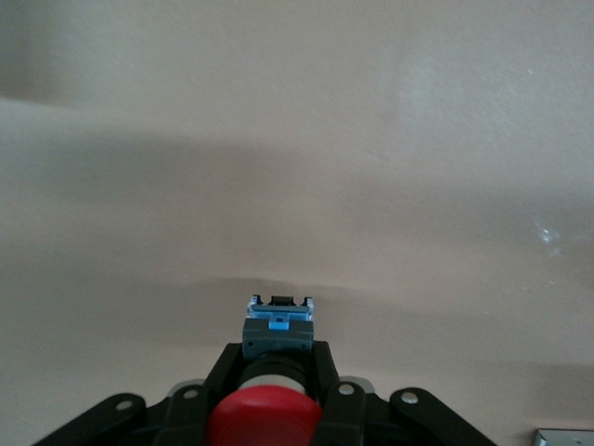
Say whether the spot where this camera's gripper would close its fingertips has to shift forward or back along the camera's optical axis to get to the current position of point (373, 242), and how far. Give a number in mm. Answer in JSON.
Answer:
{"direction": "forward", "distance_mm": 32}

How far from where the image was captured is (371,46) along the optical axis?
17.1 centimetres

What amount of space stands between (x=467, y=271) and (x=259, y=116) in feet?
0.468

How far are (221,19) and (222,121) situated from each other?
0.046m

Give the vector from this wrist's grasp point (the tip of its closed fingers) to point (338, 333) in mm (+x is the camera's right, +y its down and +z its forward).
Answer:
(33, 0, 46)

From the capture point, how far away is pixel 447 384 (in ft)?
0.733

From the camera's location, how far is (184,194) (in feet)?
0.609

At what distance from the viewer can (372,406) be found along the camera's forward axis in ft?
0.378

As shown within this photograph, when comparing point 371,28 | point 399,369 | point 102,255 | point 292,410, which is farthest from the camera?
point 399,369

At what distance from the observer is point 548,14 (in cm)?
17.0

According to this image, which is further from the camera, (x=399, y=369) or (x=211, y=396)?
(x=399, y=369)

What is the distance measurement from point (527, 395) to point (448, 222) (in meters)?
0.132

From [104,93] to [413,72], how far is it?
15.0 centimetres

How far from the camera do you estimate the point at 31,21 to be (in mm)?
163

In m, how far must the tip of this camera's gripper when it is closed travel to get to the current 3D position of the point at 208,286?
0.061

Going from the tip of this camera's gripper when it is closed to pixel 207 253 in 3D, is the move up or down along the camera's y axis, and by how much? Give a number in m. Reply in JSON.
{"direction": "up", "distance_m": 0.048}

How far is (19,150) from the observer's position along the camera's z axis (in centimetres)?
17.7

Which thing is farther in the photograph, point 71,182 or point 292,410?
point 71,182

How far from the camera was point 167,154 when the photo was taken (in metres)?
0.180

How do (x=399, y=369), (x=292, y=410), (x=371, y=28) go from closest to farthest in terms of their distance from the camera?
1. (x=292, y=410)
2. (x=371, y=28)
3. (x=399, y=369)

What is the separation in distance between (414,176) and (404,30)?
0.070 meters

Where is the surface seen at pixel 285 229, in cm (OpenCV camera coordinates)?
(-0.8, 0.1, 19.3)

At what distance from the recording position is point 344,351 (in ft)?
0.702

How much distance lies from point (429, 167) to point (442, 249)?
4.7 cm

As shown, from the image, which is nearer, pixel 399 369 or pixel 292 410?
pixel 292 410

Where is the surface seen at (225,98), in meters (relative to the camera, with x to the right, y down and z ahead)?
(-0.036, -0.062, 0.174)

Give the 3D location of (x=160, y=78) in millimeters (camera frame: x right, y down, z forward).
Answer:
(-67, -71, 171)
